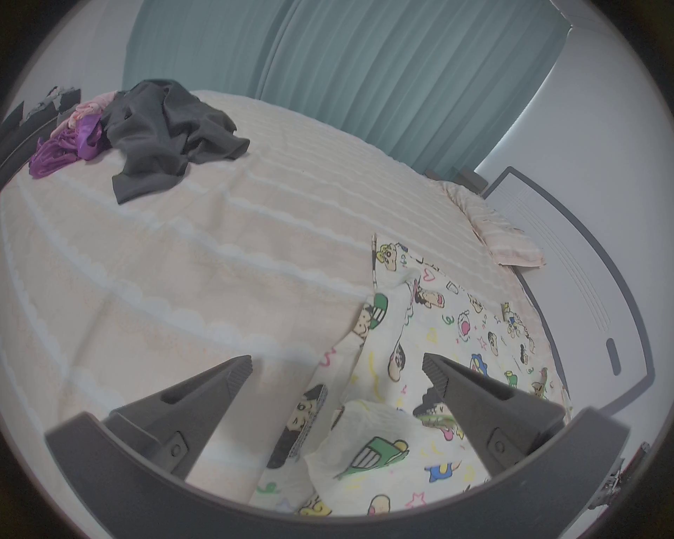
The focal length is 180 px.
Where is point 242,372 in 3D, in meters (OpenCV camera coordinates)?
(-0.049, 0.054, 0.081)

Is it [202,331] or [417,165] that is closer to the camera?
[202,331]

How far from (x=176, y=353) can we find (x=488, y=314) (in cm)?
44.6

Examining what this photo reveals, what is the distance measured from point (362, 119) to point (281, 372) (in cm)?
144.3

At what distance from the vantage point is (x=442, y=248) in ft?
1.252

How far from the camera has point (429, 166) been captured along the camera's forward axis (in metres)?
1.270

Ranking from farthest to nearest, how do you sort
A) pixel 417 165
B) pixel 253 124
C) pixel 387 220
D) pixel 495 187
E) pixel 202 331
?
1. pixel 417 165
2. pixel 495 187
3. pixel 253 124
4. pixel 387 220
5. pixel 202 331

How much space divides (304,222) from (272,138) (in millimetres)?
338

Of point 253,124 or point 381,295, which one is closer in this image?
point 381,295

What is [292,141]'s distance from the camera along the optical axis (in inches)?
16.65

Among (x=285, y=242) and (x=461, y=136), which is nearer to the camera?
(x=285, y=242)

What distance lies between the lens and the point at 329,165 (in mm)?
401

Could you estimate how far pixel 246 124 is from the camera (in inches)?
15.78

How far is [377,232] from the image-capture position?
0.286 meters

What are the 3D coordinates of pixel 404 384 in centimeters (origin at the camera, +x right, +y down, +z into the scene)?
(6.3, 10.7, 14.5)

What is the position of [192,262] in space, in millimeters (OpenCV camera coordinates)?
(-123, -6, 131)

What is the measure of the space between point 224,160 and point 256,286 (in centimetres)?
24.6

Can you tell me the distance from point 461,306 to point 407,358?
0.164m

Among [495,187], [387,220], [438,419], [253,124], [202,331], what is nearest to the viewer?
[202,331]

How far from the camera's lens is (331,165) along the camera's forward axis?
40.4cm

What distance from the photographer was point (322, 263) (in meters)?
0.196

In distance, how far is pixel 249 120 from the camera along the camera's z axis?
431 millimetres

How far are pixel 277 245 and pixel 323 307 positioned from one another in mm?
81
